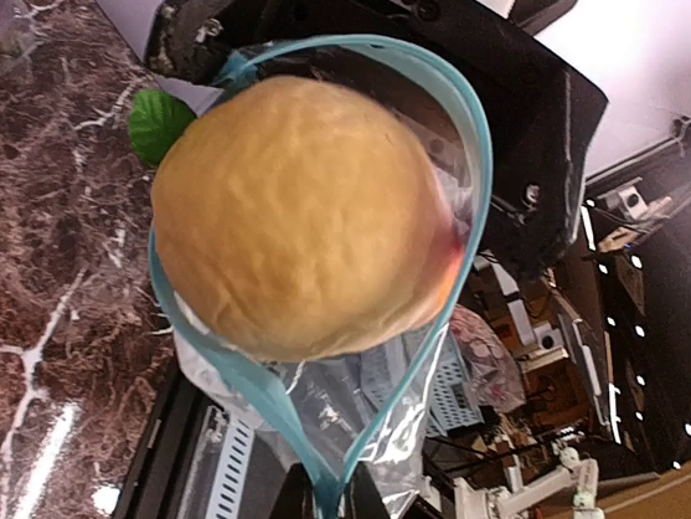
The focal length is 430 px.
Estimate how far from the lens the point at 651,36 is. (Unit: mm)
501mm
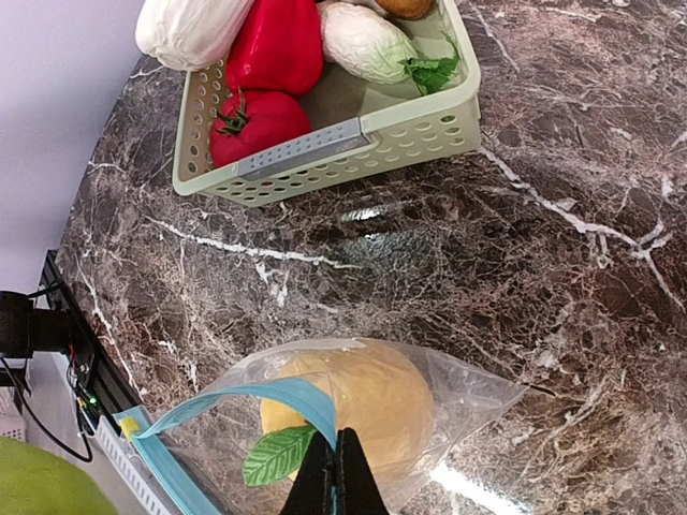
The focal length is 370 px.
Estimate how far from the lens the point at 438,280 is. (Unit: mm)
229mm
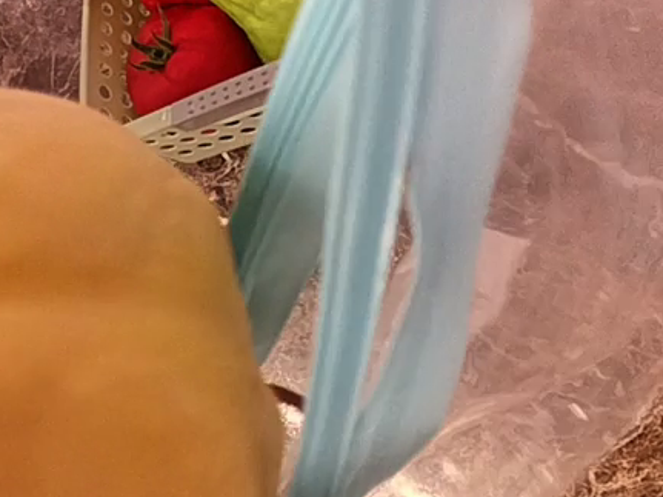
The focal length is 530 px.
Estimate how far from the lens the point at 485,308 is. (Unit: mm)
240mm
